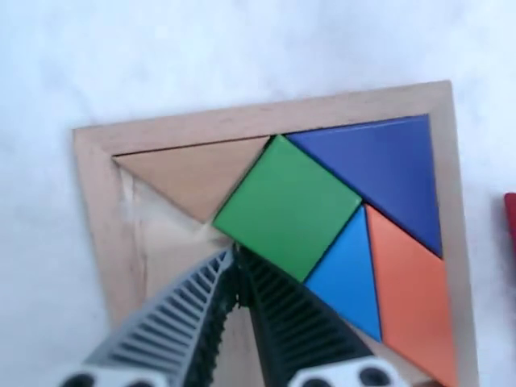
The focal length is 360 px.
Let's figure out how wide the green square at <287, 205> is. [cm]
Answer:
3.5 centimeters
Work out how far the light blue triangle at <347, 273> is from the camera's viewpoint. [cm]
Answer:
12.1 centimeters
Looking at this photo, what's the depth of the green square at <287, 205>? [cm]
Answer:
11.7 centimeters
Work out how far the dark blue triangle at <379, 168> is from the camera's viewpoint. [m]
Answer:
0.119 meters
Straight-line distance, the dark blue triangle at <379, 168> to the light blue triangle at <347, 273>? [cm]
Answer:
3.6 centimeters
